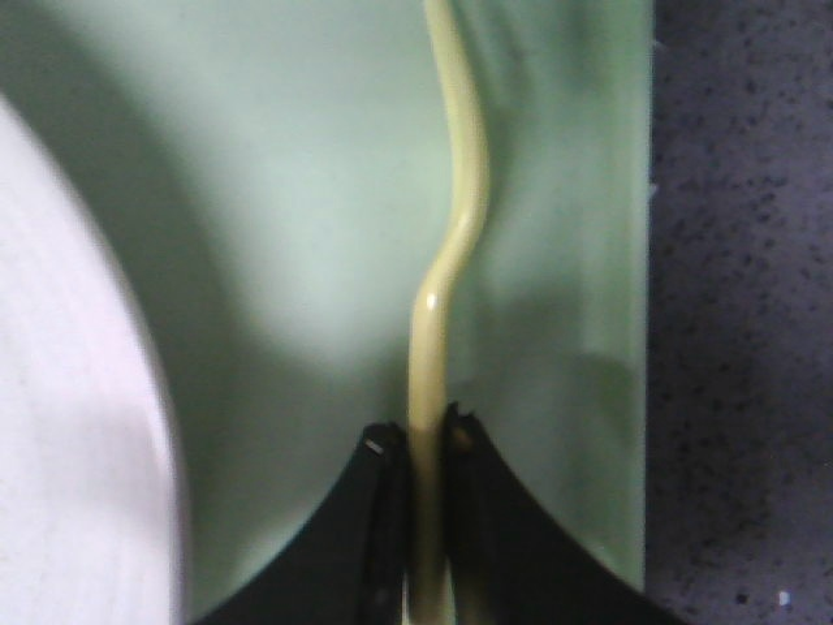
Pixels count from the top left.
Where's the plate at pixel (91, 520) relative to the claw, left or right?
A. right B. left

B

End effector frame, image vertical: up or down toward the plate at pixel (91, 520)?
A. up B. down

B

